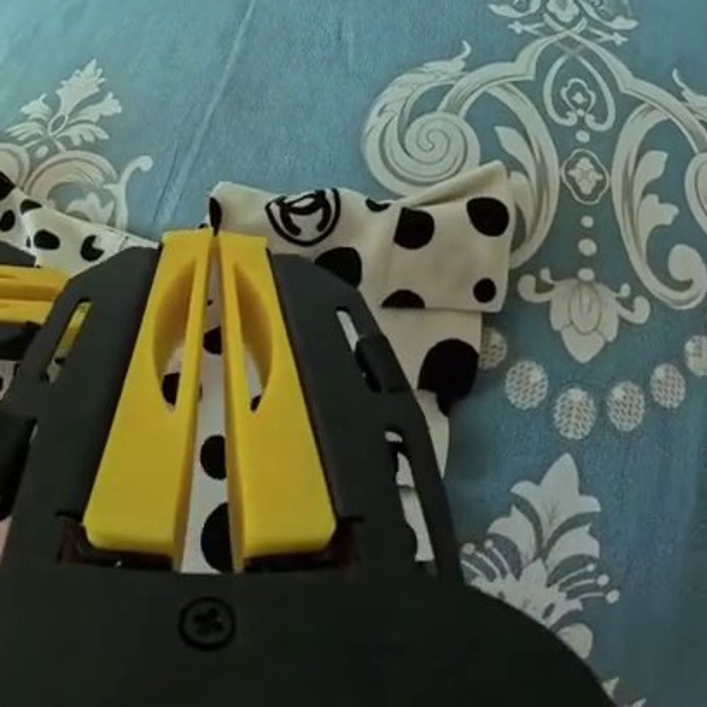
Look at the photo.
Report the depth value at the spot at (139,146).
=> 16 inches
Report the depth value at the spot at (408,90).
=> 14 inches
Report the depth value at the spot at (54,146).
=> 17 inches
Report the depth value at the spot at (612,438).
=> 11 inches
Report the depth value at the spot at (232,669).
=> 2 inches
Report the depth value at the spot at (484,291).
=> 12 inches
